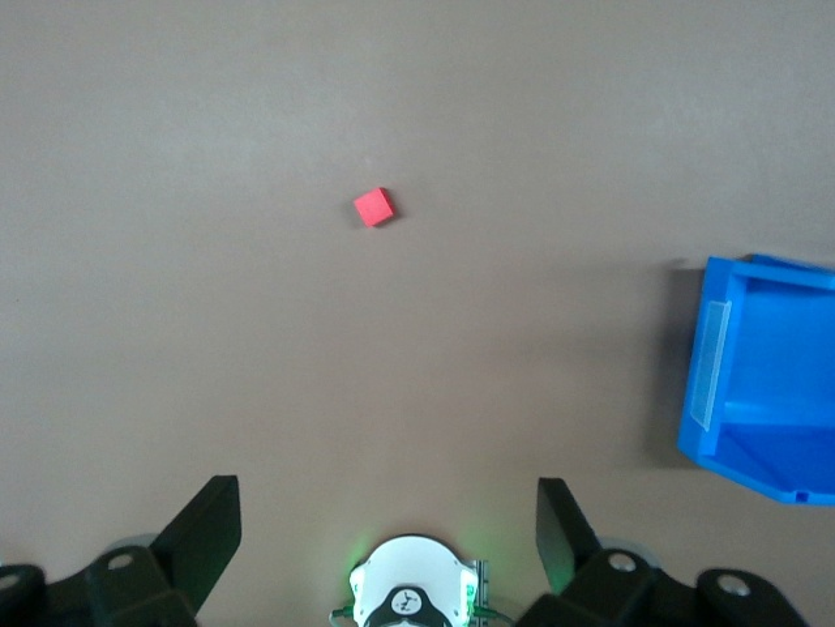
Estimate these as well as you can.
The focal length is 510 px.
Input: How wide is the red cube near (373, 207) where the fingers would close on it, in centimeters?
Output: 4.3 centimeters
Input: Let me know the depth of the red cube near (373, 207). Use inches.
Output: 23.1 inches
